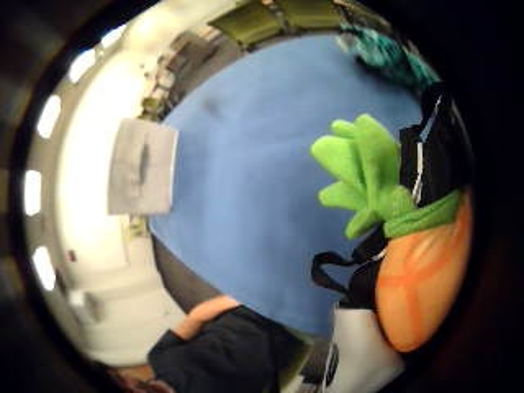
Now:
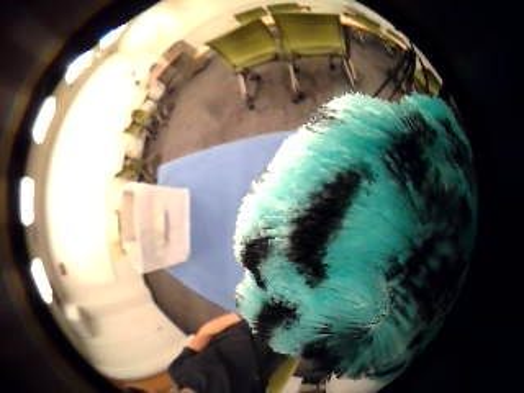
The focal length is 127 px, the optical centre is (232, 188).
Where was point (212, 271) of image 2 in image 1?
[200, 224]
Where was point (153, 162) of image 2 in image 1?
hidden
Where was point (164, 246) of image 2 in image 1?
[145, 190]
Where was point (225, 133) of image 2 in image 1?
hidden
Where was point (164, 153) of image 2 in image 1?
hidden
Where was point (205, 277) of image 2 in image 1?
[193, 236]
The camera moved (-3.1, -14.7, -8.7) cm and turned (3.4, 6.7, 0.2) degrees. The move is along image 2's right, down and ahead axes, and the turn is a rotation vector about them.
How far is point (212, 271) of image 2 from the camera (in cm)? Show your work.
Same point in image 1: (200, 224)
Lens distortion: too large to triangulate
Depth by eye: about 31.1 cm
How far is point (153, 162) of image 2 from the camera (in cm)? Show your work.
Same point in image 1: hidden, so can't triangulate
Depth by eye: about 219.7 cm
